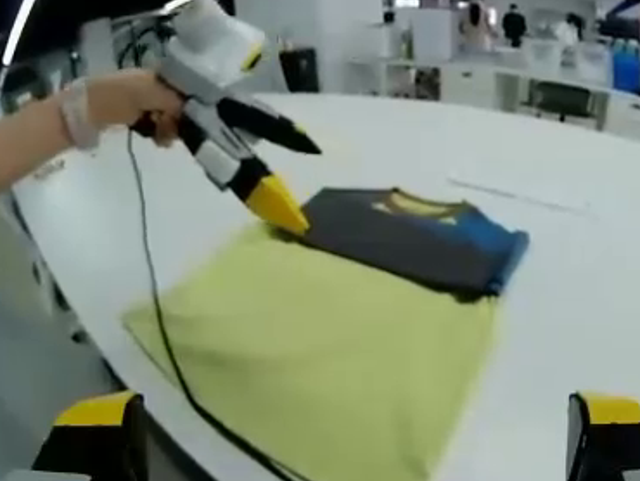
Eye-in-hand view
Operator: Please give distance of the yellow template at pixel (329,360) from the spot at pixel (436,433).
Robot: roughly 11.9 centimetres
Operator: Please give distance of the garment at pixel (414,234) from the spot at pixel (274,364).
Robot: roughly 25.6 centimetres
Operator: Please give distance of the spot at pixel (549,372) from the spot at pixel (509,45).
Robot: roughly 627.1 centimetres
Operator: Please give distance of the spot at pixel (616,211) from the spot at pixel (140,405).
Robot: roughly 67.7 centimetres
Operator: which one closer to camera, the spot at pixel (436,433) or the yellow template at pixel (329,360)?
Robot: The spot at pixel (436,433) is closer to the camera.
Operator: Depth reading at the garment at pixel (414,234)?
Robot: Around 47.5 centimetres.
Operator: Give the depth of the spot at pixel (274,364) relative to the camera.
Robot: I'd estimate 32.8 centimetres.
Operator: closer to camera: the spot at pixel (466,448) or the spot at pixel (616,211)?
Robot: That's the spot at pixel (466,448).
